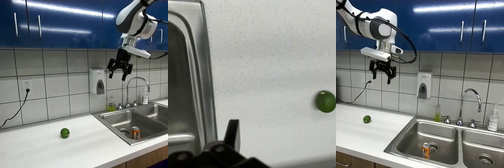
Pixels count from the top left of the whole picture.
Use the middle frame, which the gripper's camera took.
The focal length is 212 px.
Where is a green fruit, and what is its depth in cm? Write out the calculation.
Position in the image: (326, 101)
Endpoints: (325, 90), (325, 112)
Apparent span = 112 - 90 = 22 px
Physical span ≈ 6.4 cm
Distance = focal length × physical span / apparent span = 212 × 6.4 / 22 = 61.7 cm
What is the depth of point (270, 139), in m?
0.666
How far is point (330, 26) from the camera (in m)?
0.534
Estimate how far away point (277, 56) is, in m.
0.540
